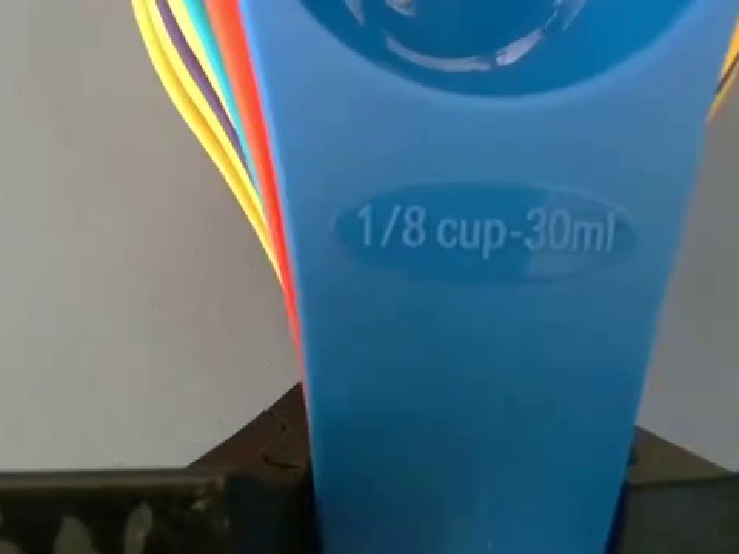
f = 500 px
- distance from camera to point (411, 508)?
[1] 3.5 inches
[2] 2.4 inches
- [2]
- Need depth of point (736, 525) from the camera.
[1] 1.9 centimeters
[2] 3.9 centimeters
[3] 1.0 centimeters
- [2]
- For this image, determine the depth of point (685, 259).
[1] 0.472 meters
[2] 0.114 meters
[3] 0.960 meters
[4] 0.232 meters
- [2]
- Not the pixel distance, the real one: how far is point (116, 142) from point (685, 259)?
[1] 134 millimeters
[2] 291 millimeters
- [1]
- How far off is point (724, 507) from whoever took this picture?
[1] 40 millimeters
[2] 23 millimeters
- [1]
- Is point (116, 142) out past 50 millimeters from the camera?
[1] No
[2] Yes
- [2]
